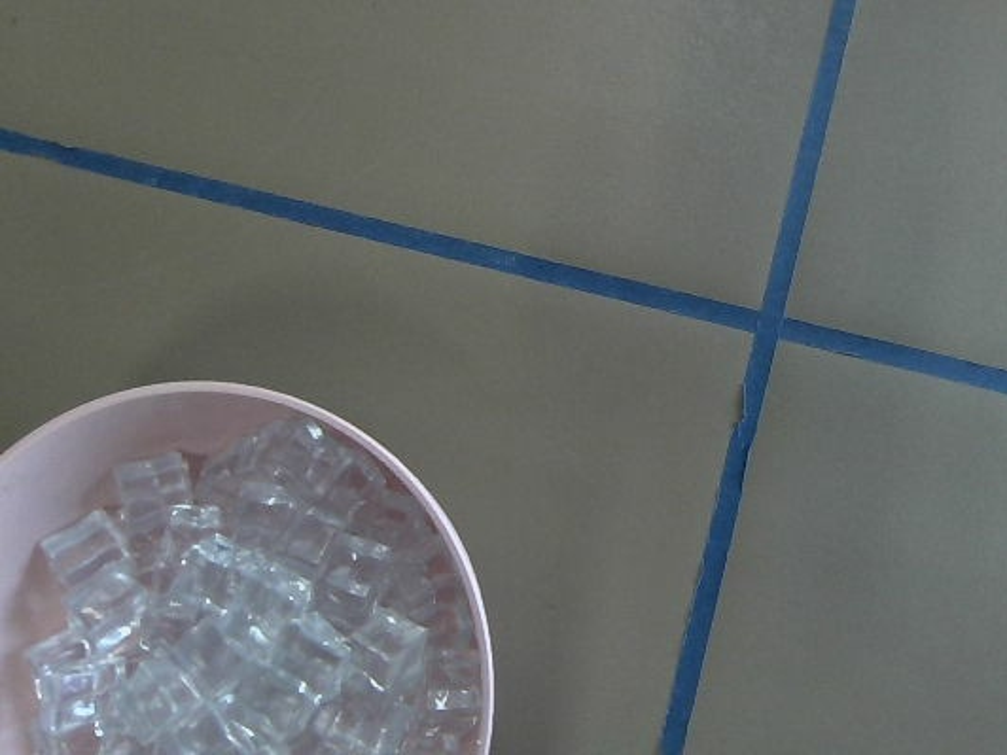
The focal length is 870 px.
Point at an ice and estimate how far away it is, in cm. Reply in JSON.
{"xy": [89, 545], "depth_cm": 33.6}
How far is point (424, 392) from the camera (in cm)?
38.8
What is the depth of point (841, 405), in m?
0.380
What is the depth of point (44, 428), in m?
0.294
